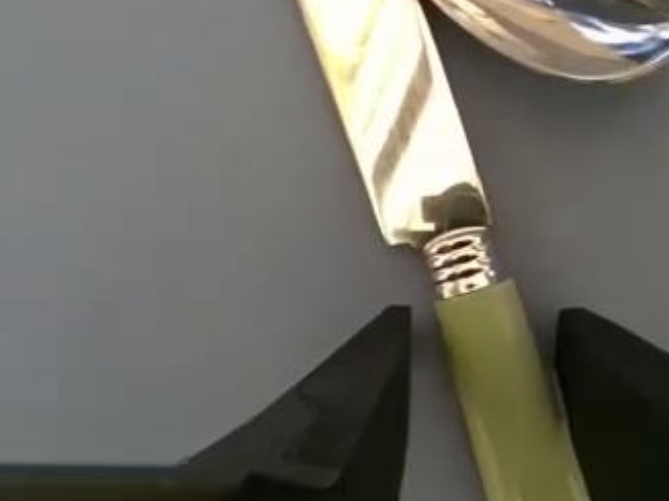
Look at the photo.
Q1. What's the distance to the table knife located at x=483, y=395 from the camera position? Answer in a sentence.
A1. The camera is 9.2 centimetres from the table knife located at x=483, y=395.

Q2. In this picture, how far from the camera is the surface at x=240, y=154? Tell me briefly.
A2. Close to 10.1 centimetres.

Q3. camera to the surface at x=661, y=438 distance pls
Tell me briefly.
A3. 6.8 centimetres, roughly.

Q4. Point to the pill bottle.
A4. I don't see any pill bottle in this image.

